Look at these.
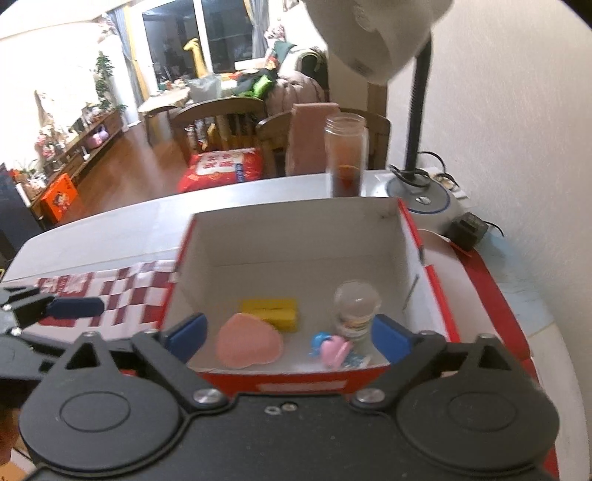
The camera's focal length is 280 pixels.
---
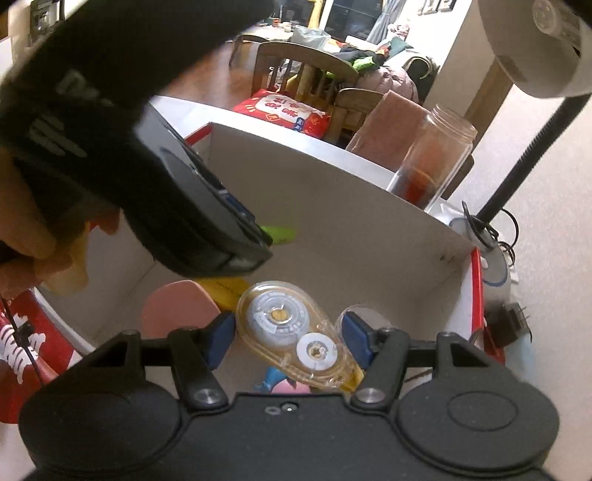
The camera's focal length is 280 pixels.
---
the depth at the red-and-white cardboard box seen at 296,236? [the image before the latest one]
Depth: 37.8 cm.
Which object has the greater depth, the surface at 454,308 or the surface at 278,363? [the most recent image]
I'd go with the surface at 454,308.
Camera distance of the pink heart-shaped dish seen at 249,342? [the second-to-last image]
Maybe 29.9 cm.
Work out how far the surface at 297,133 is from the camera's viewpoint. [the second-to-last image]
The surface at 297,133 sits about 84.4 cm away.
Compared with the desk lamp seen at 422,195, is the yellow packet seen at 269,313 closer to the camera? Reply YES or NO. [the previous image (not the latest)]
YES
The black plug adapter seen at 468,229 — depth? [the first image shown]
That's 37.1 cm.
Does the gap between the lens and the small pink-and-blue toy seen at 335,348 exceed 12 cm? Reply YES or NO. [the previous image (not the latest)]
YES
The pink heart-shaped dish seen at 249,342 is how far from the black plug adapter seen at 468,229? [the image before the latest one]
They're about 36.1 cm apart.
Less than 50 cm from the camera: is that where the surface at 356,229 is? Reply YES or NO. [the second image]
YES
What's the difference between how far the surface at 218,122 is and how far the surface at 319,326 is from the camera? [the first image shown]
128.9 cm more distance.
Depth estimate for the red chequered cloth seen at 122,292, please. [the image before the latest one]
It's roughly 40.1 cm from the lens.
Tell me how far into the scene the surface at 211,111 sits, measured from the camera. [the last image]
44.9 cm from the camera.
